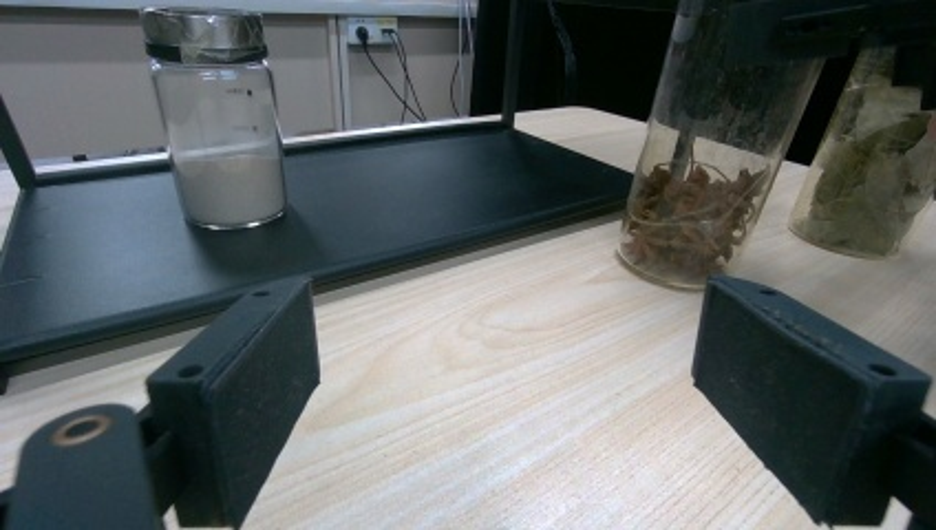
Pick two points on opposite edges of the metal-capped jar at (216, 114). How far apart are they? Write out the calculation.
True size ≈ 5.4 cm
Edge pixels: (163, 124), (274, 105)
Apparent size = sqrt((274 - 163)^2 + (124 - 105)^2) = 113 px
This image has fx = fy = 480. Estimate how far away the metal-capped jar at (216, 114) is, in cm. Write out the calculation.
Depth = focal length * true size / apparent size = 480 * 5.4 / 113 = 22.9 cm
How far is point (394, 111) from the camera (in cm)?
174.5
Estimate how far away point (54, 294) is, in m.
0.203
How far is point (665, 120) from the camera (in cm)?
23.0
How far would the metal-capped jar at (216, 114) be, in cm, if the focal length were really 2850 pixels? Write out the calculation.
Depth = focal length * true size / apparent size = 2850 * 5.4 / 113 = 136.2 cm
